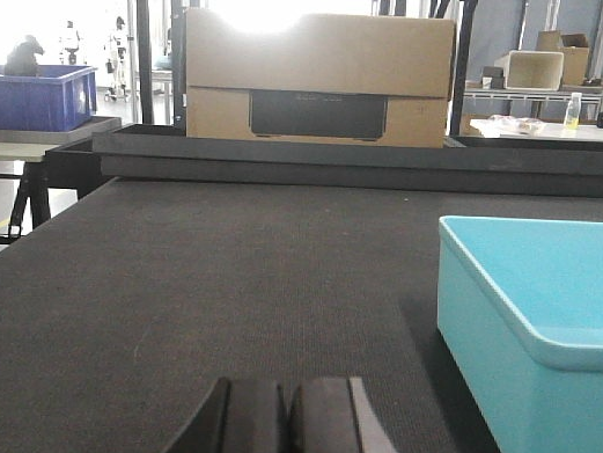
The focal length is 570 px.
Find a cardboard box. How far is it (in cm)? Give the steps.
Location: (321, 75)
Edges: (185, 72), (450, 83)
Span in the image = sqrt((450 - 185)^2 + (83 - 72)^2) = 265 px
True span: about 46.7 cm
Distance from the camera = focal length * true span / span in the image = 570 * 46.7 / 265 = 100.4 cm
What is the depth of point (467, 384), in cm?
42.5
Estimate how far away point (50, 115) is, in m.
1.635
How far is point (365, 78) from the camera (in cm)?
101.2
